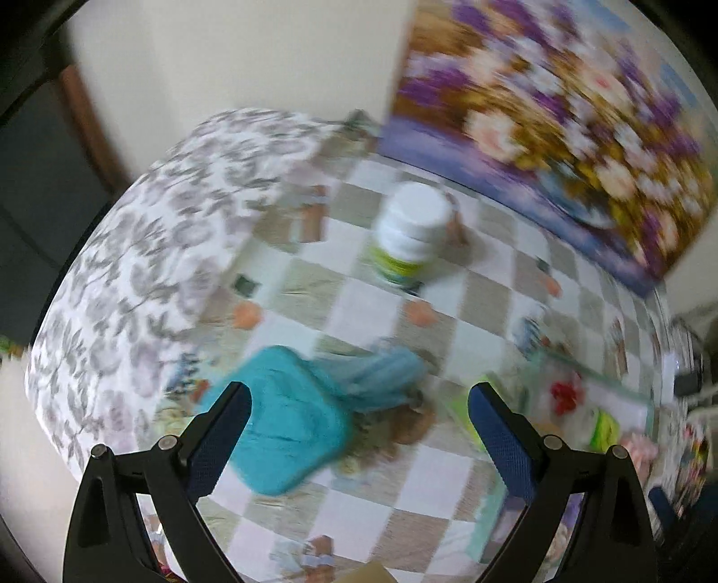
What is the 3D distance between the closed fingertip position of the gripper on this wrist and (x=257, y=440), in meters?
0.074

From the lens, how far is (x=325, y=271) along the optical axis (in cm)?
28.9

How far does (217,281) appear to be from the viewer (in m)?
0.276

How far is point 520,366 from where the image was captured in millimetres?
264

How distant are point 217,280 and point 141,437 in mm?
198

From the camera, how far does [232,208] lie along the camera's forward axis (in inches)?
12.48

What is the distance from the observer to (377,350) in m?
0.261

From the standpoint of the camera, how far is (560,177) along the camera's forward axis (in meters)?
0.284

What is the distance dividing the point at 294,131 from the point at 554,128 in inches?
16.09

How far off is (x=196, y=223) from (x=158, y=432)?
0.258 metres

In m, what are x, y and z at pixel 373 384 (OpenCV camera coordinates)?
(0.011, 0.053, 0.189)

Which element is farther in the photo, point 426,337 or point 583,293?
point 583,293

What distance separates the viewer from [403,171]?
14.46 inches

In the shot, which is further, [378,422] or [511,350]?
[511,350]

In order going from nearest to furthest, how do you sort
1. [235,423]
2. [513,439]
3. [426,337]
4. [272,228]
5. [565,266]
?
[513,439]
[235,423]
[426,337]
[272,228]
[565,266]

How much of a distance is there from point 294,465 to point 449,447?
0.518ft

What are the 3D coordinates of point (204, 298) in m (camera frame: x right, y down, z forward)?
(-0.167, -0.011, 0.266)

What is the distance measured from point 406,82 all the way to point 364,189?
0.562 feet

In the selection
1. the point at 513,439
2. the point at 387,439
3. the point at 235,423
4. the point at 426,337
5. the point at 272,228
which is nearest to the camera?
the point at 513,439

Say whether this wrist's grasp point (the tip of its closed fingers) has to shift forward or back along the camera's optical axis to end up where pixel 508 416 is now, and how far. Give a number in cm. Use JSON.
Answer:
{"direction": "back", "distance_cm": 4.9}

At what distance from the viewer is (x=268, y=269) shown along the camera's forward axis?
28.3cm

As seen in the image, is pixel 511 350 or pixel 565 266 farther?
pixel 565 266

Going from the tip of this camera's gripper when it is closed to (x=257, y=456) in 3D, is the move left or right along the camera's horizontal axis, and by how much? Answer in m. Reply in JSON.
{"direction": "left", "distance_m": 0.059}

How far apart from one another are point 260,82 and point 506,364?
645 mm

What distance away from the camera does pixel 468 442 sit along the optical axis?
0.230 m

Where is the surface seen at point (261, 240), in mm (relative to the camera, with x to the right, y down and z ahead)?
(-107, -77, 289)

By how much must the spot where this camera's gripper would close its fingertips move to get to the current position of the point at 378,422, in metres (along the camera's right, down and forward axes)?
(0.019, 0.068, 0.104)
